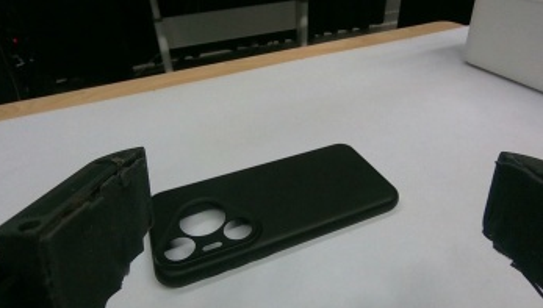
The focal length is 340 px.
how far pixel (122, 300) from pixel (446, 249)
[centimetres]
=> 19.0
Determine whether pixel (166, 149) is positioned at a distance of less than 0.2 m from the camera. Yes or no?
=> no
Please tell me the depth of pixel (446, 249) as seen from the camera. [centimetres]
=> 20.4
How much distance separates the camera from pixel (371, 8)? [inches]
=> 100.2
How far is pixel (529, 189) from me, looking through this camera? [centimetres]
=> 7.4
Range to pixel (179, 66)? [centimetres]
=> 209.8
